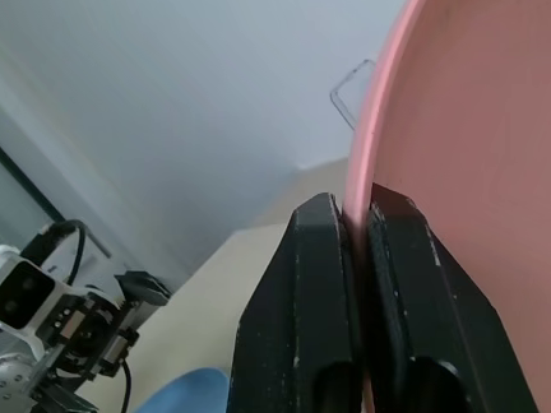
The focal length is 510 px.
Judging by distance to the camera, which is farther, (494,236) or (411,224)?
(494,236)

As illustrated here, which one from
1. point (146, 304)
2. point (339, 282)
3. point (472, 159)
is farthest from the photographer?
point (146, 304)

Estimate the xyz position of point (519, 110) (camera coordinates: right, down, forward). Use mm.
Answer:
(68, -27, 137)

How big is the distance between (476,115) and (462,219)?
28 mm

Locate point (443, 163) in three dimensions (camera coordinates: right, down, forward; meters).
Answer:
(0.041, -0.010, 0.121)

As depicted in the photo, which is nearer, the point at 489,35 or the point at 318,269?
the point at 318,269

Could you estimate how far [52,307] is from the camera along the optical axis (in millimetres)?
369

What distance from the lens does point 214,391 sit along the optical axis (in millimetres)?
543

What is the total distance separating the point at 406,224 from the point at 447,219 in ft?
0.166

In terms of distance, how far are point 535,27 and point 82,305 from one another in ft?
1.128

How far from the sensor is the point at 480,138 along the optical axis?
0.424 feet

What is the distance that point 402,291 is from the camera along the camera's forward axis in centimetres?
6.6

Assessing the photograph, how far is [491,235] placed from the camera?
0.130 meters

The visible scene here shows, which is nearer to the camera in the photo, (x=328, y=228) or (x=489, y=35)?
(x=328, y=228)

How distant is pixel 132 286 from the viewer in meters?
0.385

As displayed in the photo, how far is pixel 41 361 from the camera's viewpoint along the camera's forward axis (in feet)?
1.215

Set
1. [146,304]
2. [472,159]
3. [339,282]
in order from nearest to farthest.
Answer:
[339,282]
[472,159]
[146,304]

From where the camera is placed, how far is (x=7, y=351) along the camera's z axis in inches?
16.66

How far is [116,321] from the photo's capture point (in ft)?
1.249

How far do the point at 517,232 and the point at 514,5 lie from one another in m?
0.062

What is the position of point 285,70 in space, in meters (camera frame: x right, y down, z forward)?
(0.017, -0.239, 0.877)

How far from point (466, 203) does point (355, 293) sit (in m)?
0.071

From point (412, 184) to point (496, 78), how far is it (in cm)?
4.4
